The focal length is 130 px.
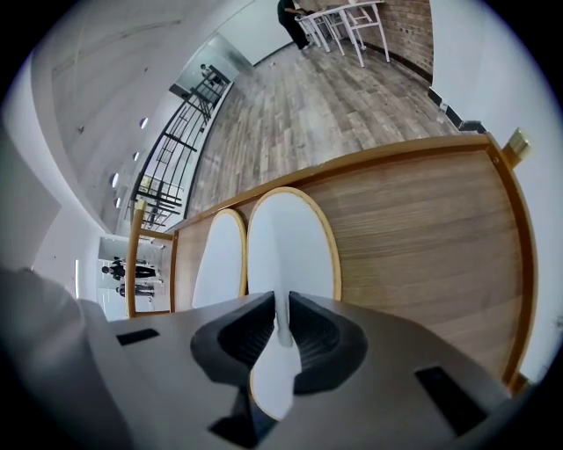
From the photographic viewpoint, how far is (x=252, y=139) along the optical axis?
1450mm

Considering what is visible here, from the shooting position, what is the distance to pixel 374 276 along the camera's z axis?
0.304 feet

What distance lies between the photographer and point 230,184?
1476 mm

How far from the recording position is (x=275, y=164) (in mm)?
1123

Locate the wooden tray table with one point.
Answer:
(413, 229)

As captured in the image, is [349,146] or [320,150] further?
[320,150]

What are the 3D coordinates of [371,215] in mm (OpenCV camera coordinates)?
(78, -11, 102)

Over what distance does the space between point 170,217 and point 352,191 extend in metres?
3.491

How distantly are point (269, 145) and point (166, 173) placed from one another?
2367mm

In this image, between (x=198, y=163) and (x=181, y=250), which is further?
(x=198, y=163)

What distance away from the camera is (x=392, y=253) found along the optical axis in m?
0.088

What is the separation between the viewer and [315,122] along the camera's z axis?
974mm

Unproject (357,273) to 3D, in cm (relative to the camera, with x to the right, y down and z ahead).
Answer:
(6.5, 3.8, 10.0)

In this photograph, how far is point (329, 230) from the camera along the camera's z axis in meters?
0.116

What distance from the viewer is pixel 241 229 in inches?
5.82

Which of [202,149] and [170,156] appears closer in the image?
[170,156]

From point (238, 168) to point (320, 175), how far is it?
1579mm

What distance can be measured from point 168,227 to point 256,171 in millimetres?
2790
